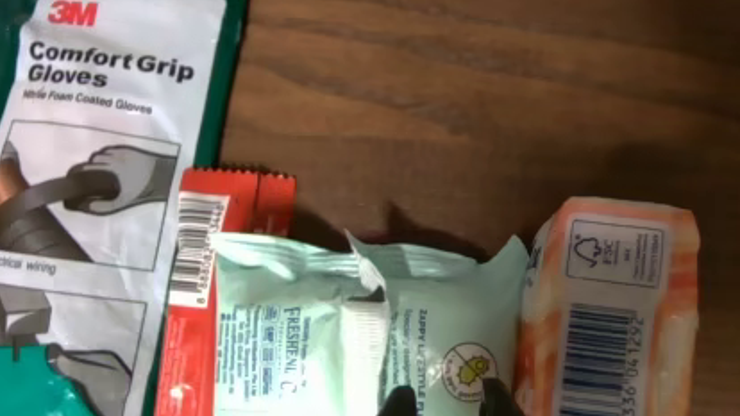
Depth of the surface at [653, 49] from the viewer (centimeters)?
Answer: The depth is 15.2 centimeters.
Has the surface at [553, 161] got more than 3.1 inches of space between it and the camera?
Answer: Yep.
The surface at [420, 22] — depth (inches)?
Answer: Around 6.8 inches.
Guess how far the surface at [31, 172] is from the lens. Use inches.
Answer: Roughly 7.0 inches from the viewpoint.
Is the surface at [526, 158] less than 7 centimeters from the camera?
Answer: Nope.
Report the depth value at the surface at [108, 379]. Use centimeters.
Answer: About 16.5 centimeters from the camera.
